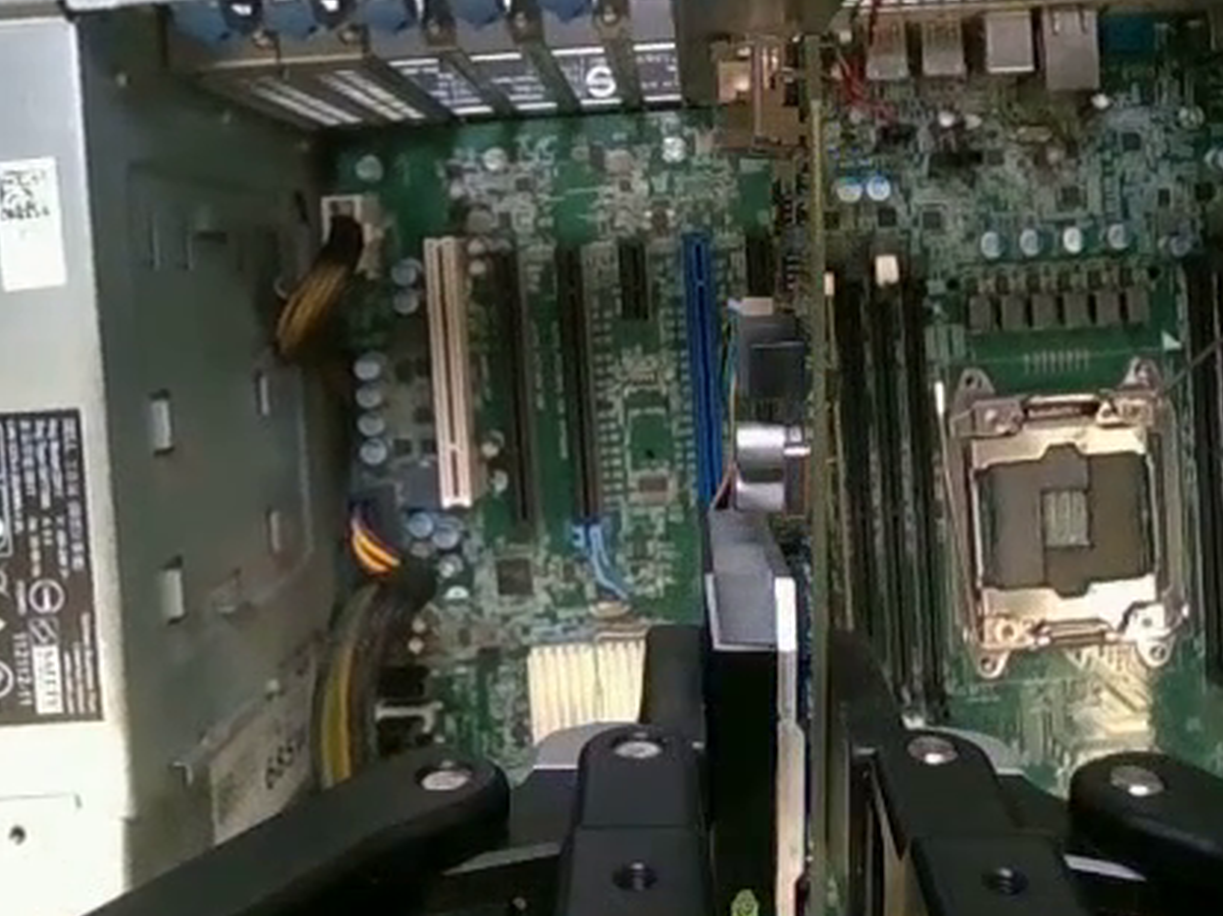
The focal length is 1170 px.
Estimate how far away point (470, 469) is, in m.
0.367
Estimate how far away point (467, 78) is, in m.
0.307
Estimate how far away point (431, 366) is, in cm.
36.5
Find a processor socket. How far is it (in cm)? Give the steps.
Position in the image: (1059, 478)
Opposite edges: (1057, 395), (1074, 642)
Apparent size = sqrt((1074 - 1057)^2 + (642 - 395)^2) = 248 px
Physical size ≈ 8.1 cm
Distance from the camera = focal length * physical size / apparent size = 1170 * 8.1 / 248 = 38.2 cm
